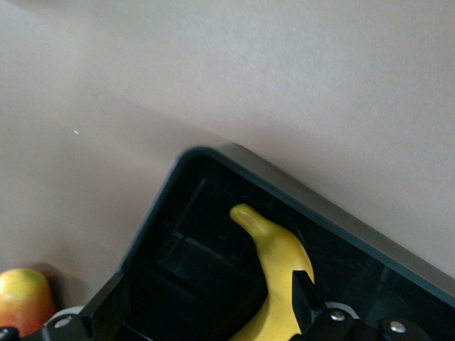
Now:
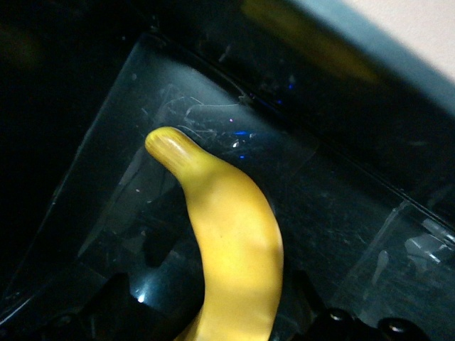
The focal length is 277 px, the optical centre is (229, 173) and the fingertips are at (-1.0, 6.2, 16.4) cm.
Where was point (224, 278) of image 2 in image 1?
[281, 292]
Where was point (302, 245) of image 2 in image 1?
[324, 269]
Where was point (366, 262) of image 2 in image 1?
[364, 279]
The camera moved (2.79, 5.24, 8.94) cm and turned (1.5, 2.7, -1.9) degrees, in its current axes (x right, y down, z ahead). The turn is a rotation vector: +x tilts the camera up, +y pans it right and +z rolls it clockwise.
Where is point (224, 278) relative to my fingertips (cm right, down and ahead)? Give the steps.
Same point in image 1: (281, 292)
Lens distortion: small
Without the rotation = (281, 292) rotated by (-1.5, -2.7, 1.9) degrees = (264, 301)
Shift in x = 264 - 224 = 40 px
Pixels from centre = 264 - 229 = 35 px
Depth = (focal length * move right - pixels from centre * move ahead) / shift = (277 * 2.79 - 35 * 8.94) / 40 = (772.83 - 312.9) / 40 = 459.93 / 40 = 11.5 cm
Right of the camera = (x - centre x) * depth / focal length = (224 - 229) * 11.5 / 277 = -0.2 cm
Down from the camera = (y - centre y) * depth / focal length = (278 - 173) * 11.5 / 277 = 4.4 cm
Offset = (right, down, depth) - fingertips = (-0.2, 4.4, 11.5) - (-1.0, 6.2, 16.4) = (0.8, -1.8, -4.9) cm
Would the fingertips close on that exact spot? no
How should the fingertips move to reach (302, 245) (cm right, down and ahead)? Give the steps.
Same point in image 1: (324, 269)
Lens distortion: small
Without the rotation = (324, 269) rotated by (-1.5, -2.7, 1.9) degrees = (307, 279)
Shift in y = 279 - 245 = 34 px
Pixels from centre = 279 - 173 = 106 px
Depth = (focal length * move down - pixels from centre * move ahead) / shift = (277 * 5.24 - 106 * 8.94) / 34 = (1451.48 - 947.64) / 34 = 503.84 / 34 = 14.8 cm
Right of the camera = (x - centre x) * depth / focal length = (302 - 229) * 14.8 / 277 = 3.9 cm
Down from the camera = (y - centre y) * depth / focal length = (245 - 173) * 14.8 / 277 = 3.8 cm
Offset = (right, down, depth) - fingertips = (3.9, 3.8, 14.8) - (-1.0, 6.2, 16.4) = (4.9, -2.4, -1.6) cm
Would the fingertips close on that exact spot? no
